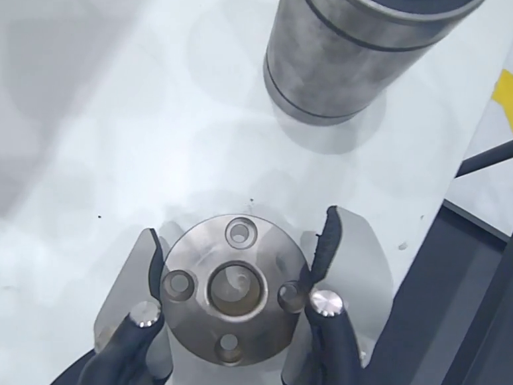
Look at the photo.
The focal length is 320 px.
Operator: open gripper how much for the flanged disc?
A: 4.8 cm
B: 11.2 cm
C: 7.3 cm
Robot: A
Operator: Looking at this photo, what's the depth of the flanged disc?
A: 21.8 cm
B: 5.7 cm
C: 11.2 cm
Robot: C
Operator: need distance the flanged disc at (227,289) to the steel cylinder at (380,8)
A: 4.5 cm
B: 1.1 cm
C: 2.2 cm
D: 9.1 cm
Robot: D
